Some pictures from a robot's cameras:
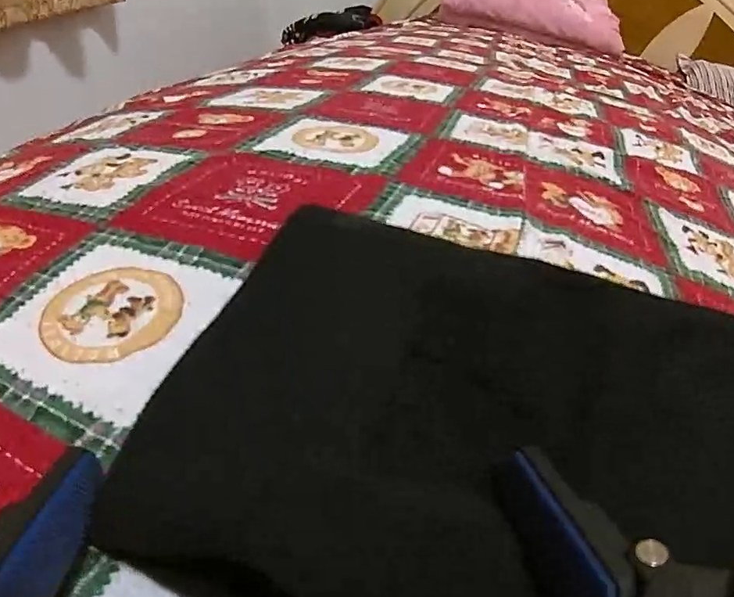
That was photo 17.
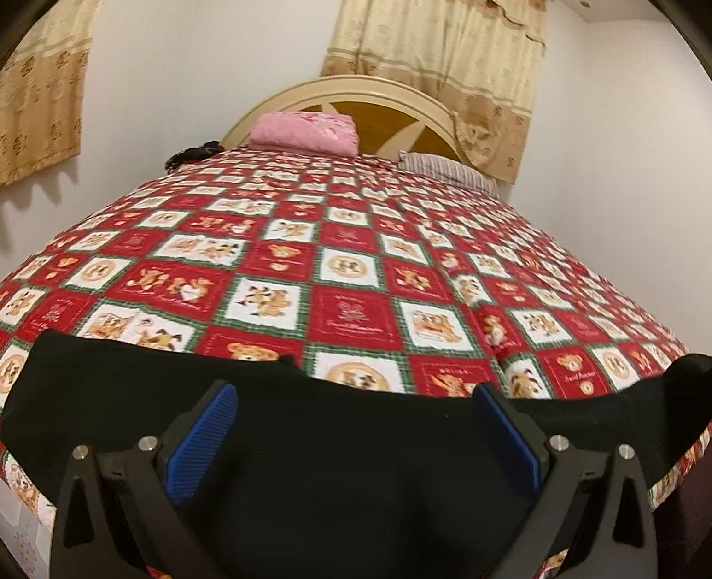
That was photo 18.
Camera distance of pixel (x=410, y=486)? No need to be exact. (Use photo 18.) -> 5 inches.
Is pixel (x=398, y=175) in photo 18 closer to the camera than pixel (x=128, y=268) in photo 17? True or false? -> False.
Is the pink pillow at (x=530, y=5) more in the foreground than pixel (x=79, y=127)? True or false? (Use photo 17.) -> False.
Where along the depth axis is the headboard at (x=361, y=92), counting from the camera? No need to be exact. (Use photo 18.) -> 53 inches.
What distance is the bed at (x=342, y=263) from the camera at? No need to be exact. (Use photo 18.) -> 14 inches.
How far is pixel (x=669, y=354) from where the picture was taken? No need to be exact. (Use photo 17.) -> 5 inches.
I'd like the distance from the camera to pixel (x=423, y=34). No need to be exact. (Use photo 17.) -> 33 inches.
